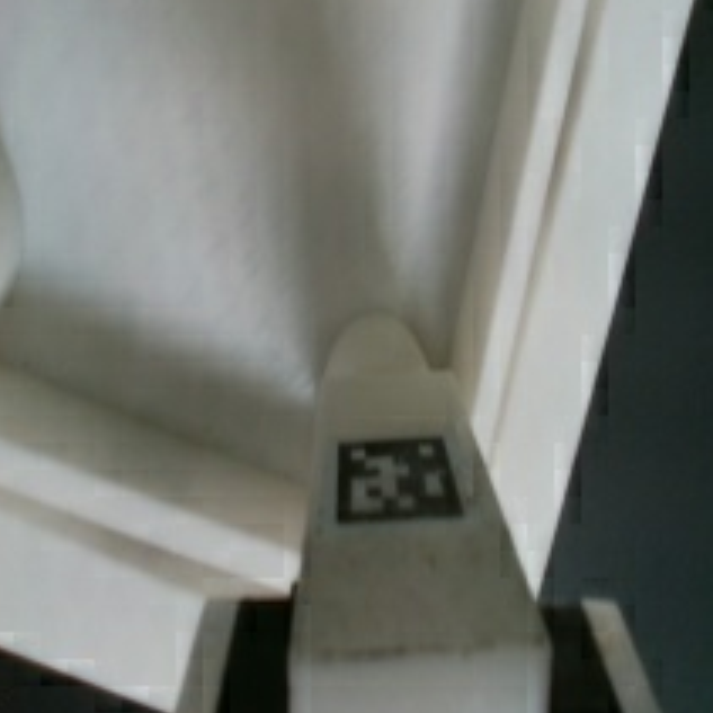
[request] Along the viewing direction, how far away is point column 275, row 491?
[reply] 0.151 m.
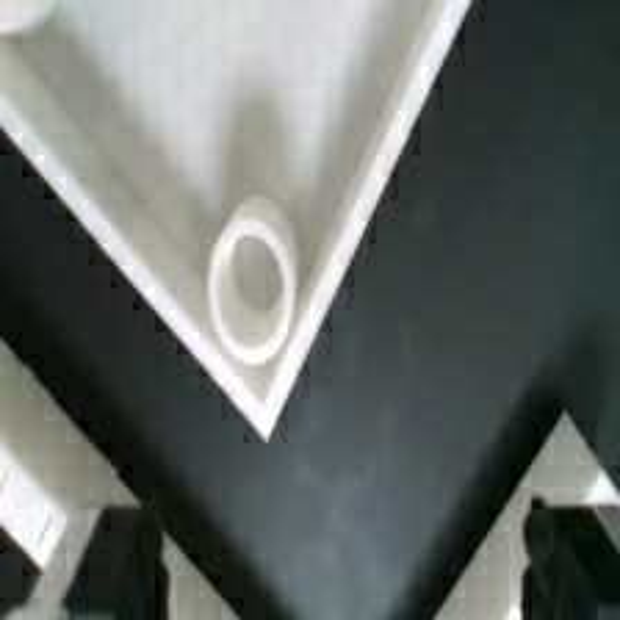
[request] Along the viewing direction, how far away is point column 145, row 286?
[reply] 0.165 m.
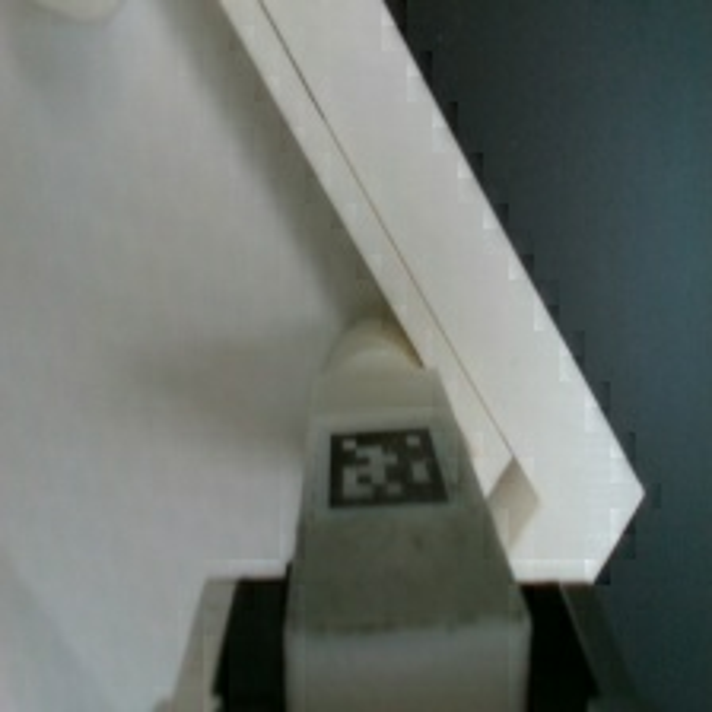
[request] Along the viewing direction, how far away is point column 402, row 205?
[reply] 0.123 m.
